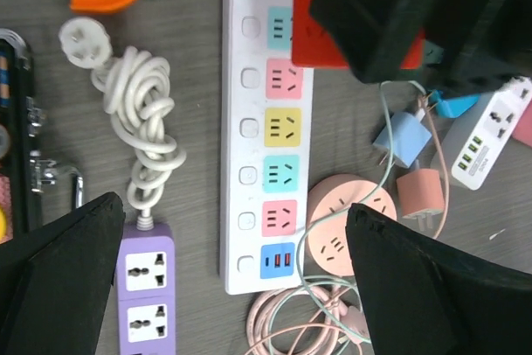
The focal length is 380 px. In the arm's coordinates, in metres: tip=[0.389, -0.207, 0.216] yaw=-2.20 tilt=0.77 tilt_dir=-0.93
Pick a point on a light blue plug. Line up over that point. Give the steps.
Light blue plug: pixel (411, 135)
Spot straight below the gripper: (182, 154)
Gap right in the image ≈ 0.231 m
Gap up in the image ≈ 0.009 m
Image right, in the arm's axes = (cos(yaw), sin(yaw)) = (cos(-2.20), sin(-2.20)) = (-0.589, -0.808)
Image up, in the arm's axes = (-sin(yaw), cos(yaw)) = (0.808, -0.589)
Move = gap right * image right + gap up * image up = 0.231 * (-0.589, -0.808) + 0.009 * (0.808, -0.589) = (-0.129, -0.192) m
New position = tip + move = (0.389, -0.207) + (-0.129, -0.192) = (0.260, -0.399) m
Distance to move = sqrt((-0.129)^2 + (-0.192)^2) = 0.231 m
Lined up to begin with (within 0.02 m)? 0.231 >= 0.02, so no
